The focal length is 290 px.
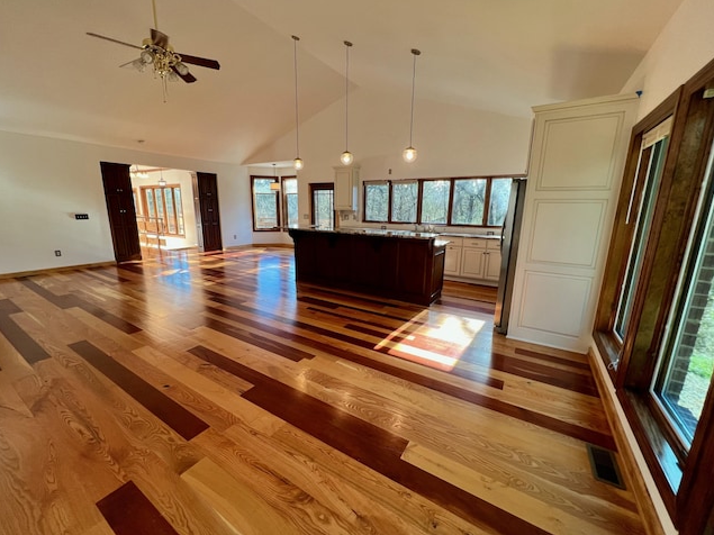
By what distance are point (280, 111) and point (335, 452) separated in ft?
23.9

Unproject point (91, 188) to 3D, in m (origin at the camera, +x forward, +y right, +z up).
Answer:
(6.45, -5.94, 1.78)

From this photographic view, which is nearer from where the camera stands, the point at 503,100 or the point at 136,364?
the point at 136,364

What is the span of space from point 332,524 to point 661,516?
1450mm

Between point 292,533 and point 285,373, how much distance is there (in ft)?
4.21

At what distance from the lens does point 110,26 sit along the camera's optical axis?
12.1ft

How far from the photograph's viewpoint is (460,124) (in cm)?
568

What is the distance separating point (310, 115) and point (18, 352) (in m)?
6.97

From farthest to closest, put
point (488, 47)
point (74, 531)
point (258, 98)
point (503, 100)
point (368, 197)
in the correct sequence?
point (368, 197) > point (258, 98) > point (503, 100) > point (488, 47) > point (74, 531)

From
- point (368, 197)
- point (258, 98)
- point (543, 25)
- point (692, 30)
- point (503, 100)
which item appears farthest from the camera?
point (368, 197)

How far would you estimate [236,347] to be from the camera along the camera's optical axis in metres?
2.94

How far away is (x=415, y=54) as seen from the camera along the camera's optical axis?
354 centimetres

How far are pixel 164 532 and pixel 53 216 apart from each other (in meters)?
7.57

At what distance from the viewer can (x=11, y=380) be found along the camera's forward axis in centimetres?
238

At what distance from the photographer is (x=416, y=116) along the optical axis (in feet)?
19.9

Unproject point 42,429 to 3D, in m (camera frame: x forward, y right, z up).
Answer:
(1.88, -2.04, -1.05)

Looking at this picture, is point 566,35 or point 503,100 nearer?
point 566,35

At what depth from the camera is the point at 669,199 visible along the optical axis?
1.67 m

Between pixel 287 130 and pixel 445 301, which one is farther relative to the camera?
pixel 287 130

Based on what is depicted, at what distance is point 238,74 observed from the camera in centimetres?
514

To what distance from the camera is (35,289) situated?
487 cm

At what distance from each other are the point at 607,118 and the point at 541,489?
290cm

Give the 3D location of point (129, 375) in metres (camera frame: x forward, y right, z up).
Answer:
(2.45, -1.92, -0.92)
